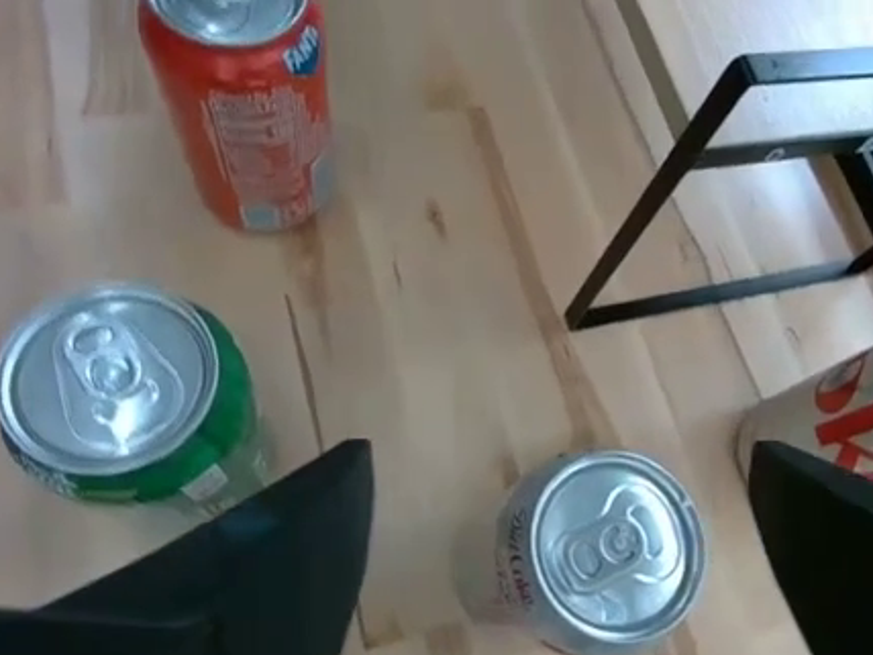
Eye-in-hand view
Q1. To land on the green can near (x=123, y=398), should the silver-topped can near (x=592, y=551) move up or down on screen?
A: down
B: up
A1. B

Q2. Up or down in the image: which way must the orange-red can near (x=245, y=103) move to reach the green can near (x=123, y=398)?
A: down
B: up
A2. A

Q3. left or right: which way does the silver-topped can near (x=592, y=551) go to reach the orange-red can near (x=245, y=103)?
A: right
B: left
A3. B

